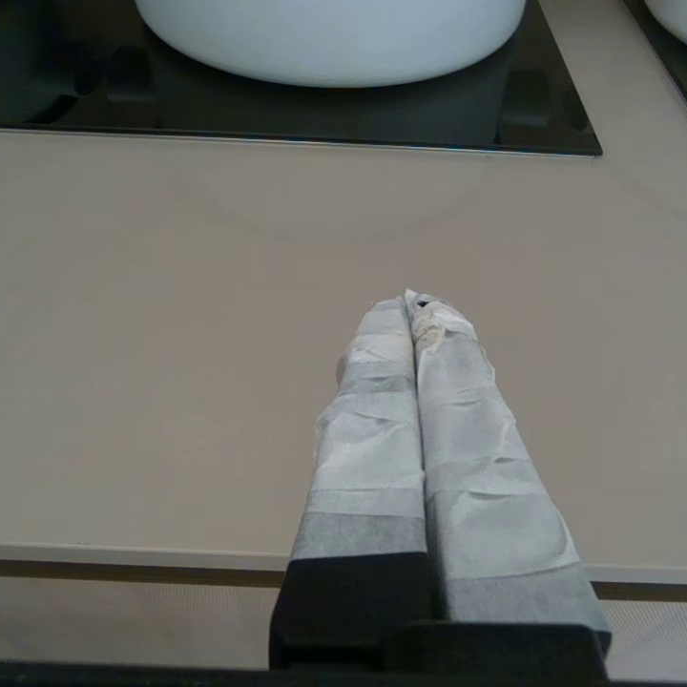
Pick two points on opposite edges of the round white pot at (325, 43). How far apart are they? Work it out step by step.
Actual size ≈ 22.6 cm
Endpoints: (170, 43), (502, 43)
Size in pixels = 502 − 170 = 332 px
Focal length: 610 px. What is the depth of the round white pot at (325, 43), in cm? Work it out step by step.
Distance = focal length × actual size / size in pixels = 610 × 22.6 / 332 = 41.5 cm
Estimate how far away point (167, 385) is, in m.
0.240
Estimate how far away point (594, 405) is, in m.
0.241
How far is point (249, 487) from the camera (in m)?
0.214
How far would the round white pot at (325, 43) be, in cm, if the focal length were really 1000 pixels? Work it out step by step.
Distance = focal length × actual size / size in pixels = 1000 × 22.6 / 332 = 68.1 cm
